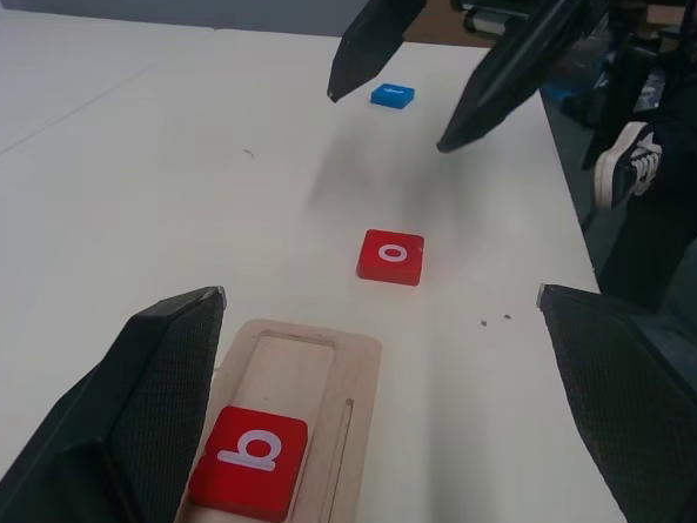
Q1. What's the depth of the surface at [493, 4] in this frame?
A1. Around 20.6 cm

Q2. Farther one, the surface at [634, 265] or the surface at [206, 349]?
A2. The surface at [634, 265]

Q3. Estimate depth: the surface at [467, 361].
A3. Around 19.0 cm

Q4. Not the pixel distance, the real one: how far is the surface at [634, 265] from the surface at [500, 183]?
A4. Around 71.2 cm

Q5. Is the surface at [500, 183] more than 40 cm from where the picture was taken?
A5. No

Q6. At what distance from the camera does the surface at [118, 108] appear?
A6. Around 37.1 cm

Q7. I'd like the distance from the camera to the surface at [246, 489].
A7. Around 13.8 cm

